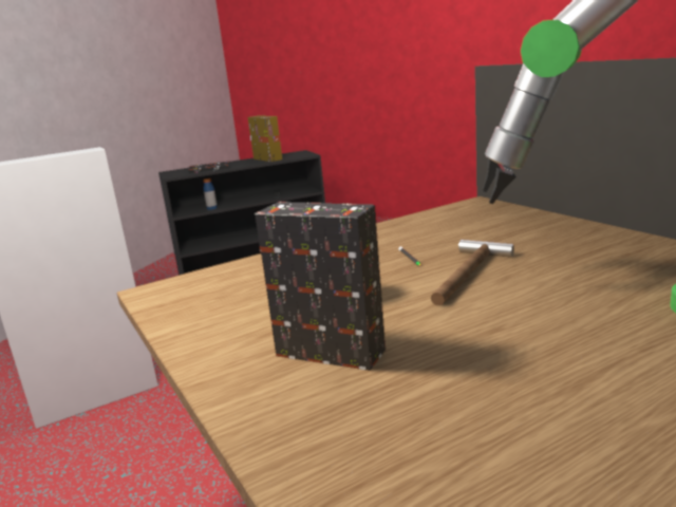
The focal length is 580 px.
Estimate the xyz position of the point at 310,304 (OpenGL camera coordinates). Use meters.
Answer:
(-0.039, -0.072, -0.815)

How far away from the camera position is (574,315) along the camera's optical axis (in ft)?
2.982

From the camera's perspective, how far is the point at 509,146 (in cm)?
90.6

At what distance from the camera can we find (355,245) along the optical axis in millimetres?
751

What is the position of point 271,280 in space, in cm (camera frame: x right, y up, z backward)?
(-9.5, -3.9, -82.9)

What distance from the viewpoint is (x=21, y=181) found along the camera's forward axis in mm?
1830

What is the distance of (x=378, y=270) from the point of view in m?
0.815

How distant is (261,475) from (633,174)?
3.350 feet

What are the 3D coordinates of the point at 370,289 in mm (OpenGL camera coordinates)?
(44, -50, -791)

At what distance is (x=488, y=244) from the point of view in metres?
1.188

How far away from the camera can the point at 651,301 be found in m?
0.928

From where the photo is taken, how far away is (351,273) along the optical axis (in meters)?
0.768

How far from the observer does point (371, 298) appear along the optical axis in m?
0.796
